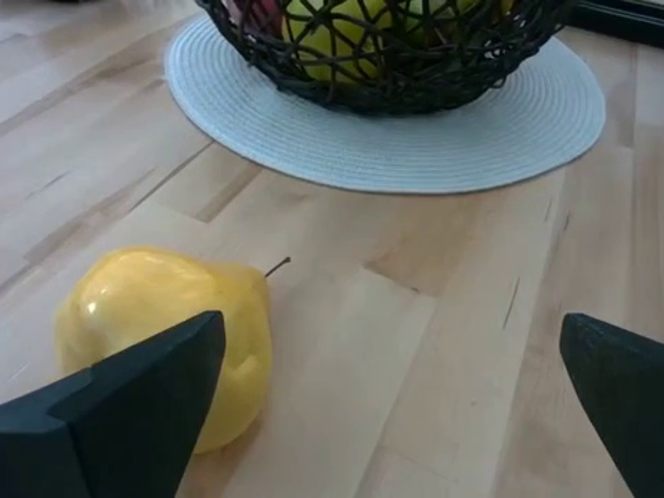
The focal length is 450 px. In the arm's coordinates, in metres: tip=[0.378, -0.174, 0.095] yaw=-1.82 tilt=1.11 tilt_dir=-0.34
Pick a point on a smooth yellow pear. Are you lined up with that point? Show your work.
Smooth yellow pear: pixel (151, 298)
Spot straight below the gripper: (339, 467)
Offset right in the picture ≈ -0.072 m
Offset up in the picture ≈ 0.029 m
Picture right, in the arm's axes = (cos(yaw), sin(yaw)) = (cos(-1.82), sin(-1.82)) = (-0.247, -0.969)
Picture up, in the arm's axes = (-sin(yaw), cos(yaw)) = (0.969, -0.247)
Move = offset right * picture right + offset up * picture up = -0.072 * (-0.247, -0.969) + 0.029 * (0.969, -0.247) = (0.046, 0.063) m
Target = tip + move = (0.378, -0.174) + (0.046, 0.063) = (0.424, -0.111) m
Length of the move = sqrt(0.046^2 + 0.063^2) = 0.078 m
Lined up (within 0.02 m)? 0.078 >= 0.02, so no
